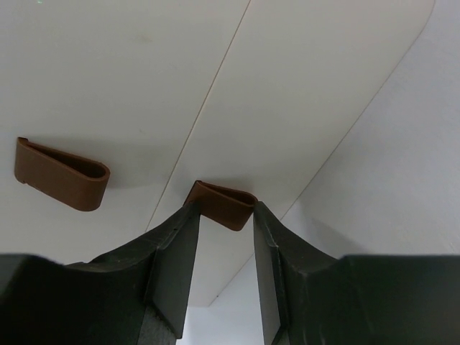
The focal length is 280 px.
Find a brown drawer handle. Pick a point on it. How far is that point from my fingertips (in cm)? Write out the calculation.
Where the fingertips would meet: at (225, 206), depth ≈ 14.9 cm
Brown drawer handle: at (224, 200), depth ≈ 14.8 cm
Forward = object depth - fingertip depth = 14.8 - 14.9 = -0.1 cm
Right of the fingertips ≈ 0.0 cm
Down from the fingertips ≈ -0.4 cm
Distance = √(forward² + right² + down²) = √((-0.1)² + 0.0² + (-0.4)²) = 0.4 cm
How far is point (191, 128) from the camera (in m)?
0.13
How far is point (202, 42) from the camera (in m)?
0.10
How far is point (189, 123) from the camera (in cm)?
12.5
